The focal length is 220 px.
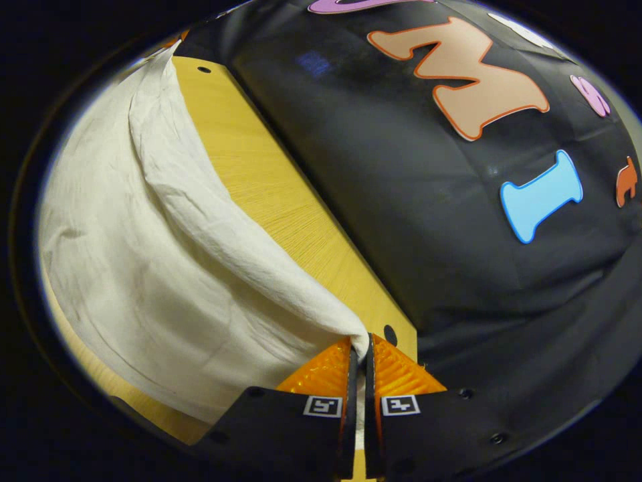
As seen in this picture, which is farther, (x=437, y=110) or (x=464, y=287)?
(x=464, y=287)

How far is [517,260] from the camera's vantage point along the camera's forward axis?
34.7cm

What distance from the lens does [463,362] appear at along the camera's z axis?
1.561ft

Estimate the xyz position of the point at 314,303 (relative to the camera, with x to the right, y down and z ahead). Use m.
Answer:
(-0.004, 0.039, 0.115)

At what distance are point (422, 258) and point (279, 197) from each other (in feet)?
1.077

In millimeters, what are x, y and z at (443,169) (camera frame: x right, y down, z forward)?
(231, -164, 347)

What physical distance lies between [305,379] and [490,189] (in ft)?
1.547

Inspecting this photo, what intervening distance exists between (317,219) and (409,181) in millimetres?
199

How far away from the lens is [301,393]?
0.063 meters

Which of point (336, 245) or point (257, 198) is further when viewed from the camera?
point (336, 245)

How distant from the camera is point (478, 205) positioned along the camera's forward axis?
346 millimetres

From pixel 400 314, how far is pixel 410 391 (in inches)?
19.10

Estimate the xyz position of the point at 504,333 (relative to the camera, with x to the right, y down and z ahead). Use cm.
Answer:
(57.2, 34.5, 43.5)

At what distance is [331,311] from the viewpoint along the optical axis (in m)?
0.116

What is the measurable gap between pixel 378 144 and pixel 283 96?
280 millimetres

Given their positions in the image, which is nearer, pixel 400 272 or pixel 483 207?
pixel 483 207

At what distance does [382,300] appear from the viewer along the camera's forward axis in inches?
17.66

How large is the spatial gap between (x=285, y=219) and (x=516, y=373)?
2.647 ft

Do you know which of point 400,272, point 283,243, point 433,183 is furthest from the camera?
point 400,272

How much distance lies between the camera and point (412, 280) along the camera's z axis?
18.23 inches

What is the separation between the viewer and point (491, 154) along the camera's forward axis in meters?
0.299

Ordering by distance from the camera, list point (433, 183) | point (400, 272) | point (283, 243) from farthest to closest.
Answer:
point (400, 272), point (433, 183), point (283, 243)

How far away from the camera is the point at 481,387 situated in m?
0.359
